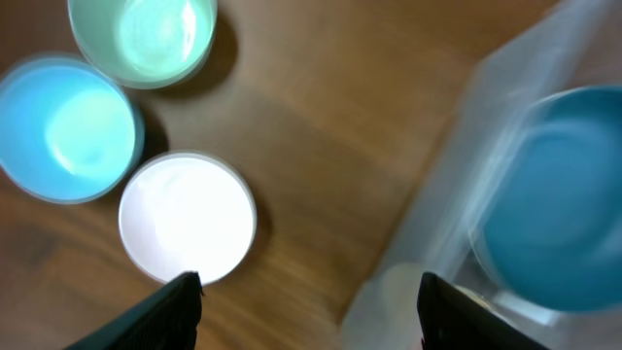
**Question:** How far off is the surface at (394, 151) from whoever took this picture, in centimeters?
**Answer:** 33.1

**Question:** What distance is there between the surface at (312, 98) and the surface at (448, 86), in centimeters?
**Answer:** 14.4

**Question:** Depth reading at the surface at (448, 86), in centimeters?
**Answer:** 32.9

